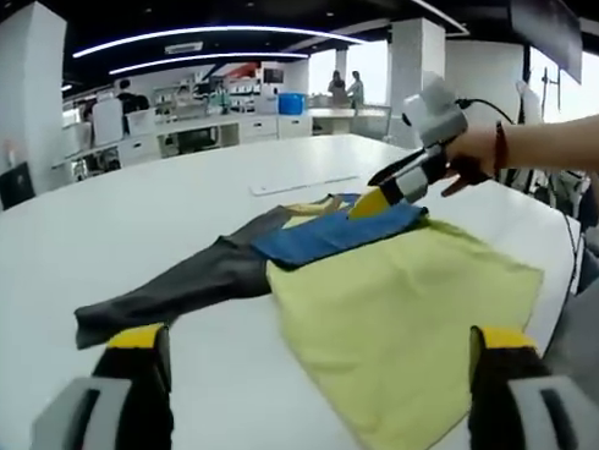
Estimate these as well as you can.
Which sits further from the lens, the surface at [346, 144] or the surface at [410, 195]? surface at [346, 144]
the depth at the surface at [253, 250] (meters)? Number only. 0.375
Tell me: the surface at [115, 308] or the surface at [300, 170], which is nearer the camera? surface at [115, 308]
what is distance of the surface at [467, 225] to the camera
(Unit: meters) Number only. 0.440
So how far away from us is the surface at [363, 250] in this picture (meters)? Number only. 0.372
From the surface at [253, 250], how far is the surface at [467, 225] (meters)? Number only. 0.409
